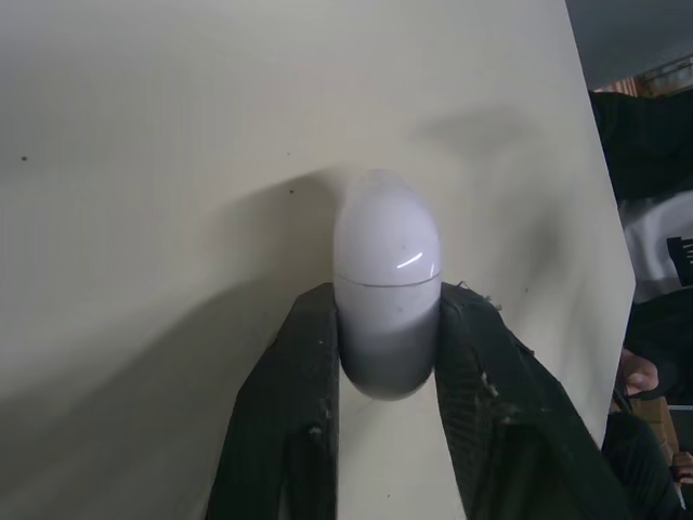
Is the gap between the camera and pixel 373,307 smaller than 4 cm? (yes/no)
No.

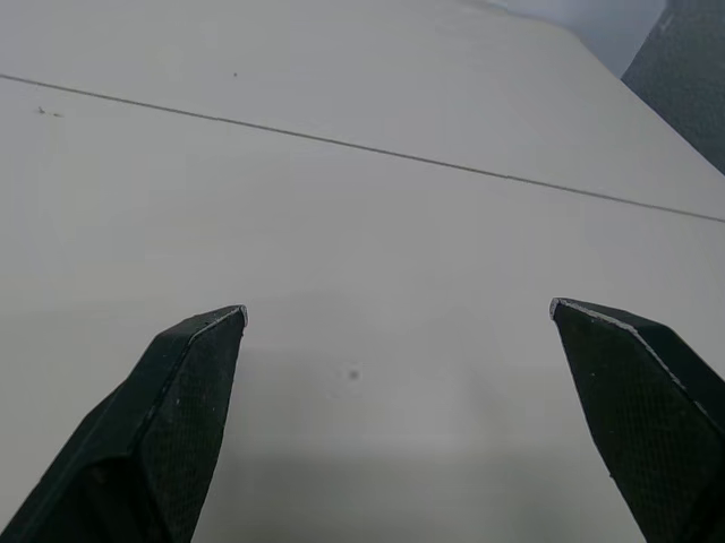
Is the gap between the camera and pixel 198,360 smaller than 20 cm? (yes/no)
Yes.

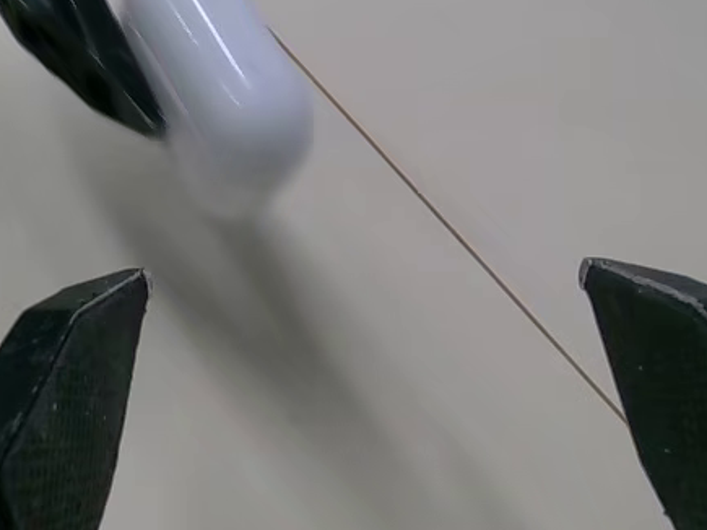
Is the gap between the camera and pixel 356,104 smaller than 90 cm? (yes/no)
Yes.

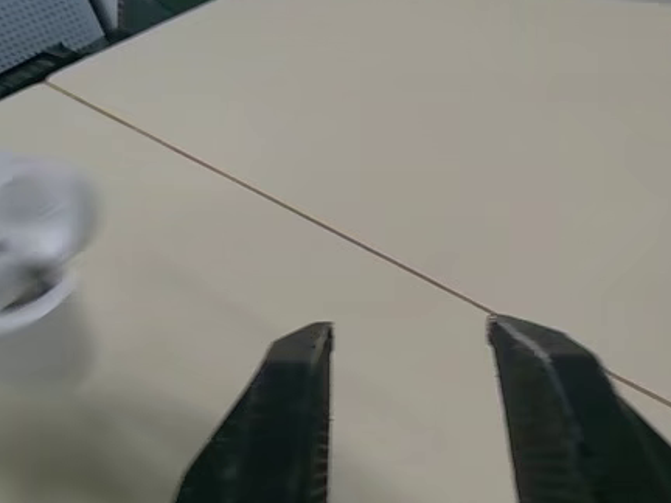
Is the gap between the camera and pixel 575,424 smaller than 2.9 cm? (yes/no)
No.

